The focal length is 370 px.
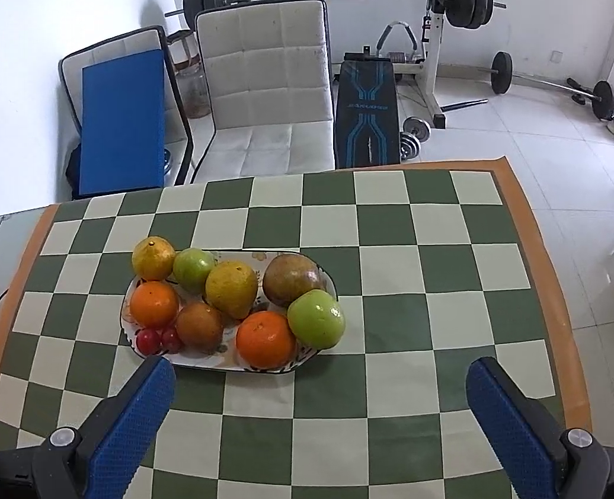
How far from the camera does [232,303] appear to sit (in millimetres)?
398

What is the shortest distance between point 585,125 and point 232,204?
8.030ft

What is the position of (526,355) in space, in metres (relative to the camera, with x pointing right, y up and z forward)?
(0.266, -0.128, 0.372)

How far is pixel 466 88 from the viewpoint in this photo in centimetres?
203.9

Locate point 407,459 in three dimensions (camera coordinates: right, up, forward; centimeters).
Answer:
(10.3, -21.9, 32.5)

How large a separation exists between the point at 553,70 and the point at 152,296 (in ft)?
9.214

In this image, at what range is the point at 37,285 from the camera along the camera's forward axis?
49.4cm

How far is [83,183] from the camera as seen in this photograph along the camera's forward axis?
3.188ft

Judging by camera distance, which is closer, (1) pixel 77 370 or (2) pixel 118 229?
(1) pixel 77 370

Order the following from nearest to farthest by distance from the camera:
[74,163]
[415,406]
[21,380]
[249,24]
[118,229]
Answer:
[415,406] → [21,380] → [118,229] → [249,24] → [74,163]

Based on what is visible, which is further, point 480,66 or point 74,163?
point 480,66

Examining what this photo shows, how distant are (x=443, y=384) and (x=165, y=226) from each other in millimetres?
447

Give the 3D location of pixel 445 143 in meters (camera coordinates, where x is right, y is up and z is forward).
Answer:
(0.692, 0.536, 1.695)

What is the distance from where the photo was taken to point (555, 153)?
164.2cm

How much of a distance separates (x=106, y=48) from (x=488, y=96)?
2.114 metres

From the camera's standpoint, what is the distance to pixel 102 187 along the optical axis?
974 mm

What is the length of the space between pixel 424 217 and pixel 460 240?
63 millimetres

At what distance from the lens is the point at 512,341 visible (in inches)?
15.21

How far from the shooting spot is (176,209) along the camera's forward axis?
1.824 feet

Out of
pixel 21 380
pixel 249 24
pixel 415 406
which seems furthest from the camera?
pixel 249 24

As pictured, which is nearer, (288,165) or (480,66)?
(288,165)

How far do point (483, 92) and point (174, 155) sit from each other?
192.4 centimetres

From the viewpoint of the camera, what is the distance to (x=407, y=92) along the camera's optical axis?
2015mm
